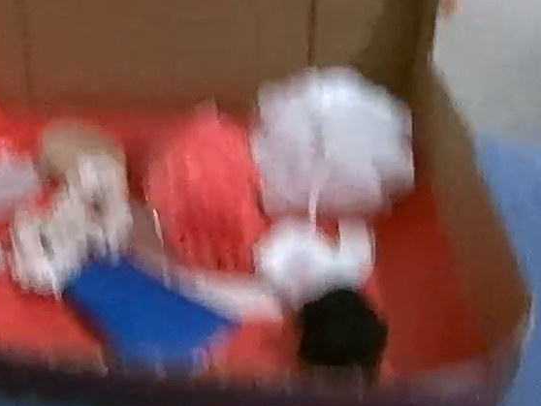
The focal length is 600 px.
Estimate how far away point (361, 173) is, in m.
0.300
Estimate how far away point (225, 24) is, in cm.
37.6
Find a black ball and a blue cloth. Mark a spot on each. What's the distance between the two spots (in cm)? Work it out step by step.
Black ball: pixel (340, 327), depth ≈ 21.9 cm
Blue cloth: pixel (151, 313), depth ≈ 24.8 cm
Gap in the image plane ≈ 7.4 cm
Depth gap = 24.8 - 21.9 = 2.9 cm
Distance = √(gap in the image plane² + depth gap²) = √(7.4² + 2.9²) = 7.9 cm
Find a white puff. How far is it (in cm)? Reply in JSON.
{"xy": [335, 139], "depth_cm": 30.1}
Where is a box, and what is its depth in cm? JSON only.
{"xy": [476, 202], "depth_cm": 23.0}
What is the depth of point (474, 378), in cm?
17.7
